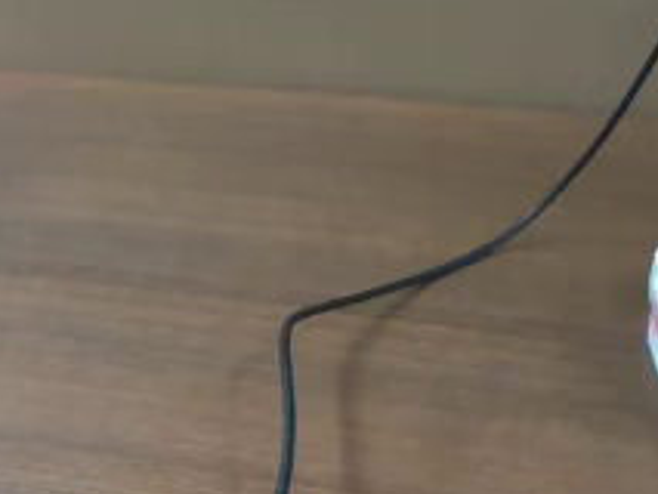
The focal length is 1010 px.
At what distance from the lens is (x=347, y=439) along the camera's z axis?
0.371 m

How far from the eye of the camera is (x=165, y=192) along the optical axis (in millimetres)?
528

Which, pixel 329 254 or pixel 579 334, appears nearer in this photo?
pixel 579 334

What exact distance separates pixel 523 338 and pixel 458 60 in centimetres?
24.8

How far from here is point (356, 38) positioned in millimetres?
620

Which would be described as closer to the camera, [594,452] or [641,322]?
[594,452]

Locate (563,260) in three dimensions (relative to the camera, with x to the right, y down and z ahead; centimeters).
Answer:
(10.9, 0.6, 46.7)

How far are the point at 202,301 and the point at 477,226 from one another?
0.142m

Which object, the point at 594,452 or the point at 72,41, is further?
the point at 72,41

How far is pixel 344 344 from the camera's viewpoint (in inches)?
16.46

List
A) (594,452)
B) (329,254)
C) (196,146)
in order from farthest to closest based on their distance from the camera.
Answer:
(196,146), (329,254), (594,452)

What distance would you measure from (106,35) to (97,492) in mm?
381

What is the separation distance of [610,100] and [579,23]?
2.13 inches

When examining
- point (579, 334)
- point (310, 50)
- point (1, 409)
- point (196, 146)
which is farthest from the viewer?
point (310, 50)

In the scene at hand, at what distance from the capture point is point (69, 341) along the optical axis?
0.424 metres

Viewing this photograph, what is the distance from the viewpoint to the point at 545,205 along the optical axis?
0.511 m

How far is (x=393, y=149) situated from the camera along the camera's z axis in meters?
0.566

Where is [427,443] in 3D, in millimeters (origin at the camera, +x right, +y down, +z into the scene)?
(36, 69, 368)

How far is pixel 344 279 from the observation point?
0.458 metres

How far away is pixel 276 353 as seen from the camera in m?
0.413

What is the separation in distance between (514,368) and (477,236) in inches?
3.93

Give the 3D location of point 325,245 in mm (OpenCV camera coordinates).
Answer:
(-1, -2, 484)
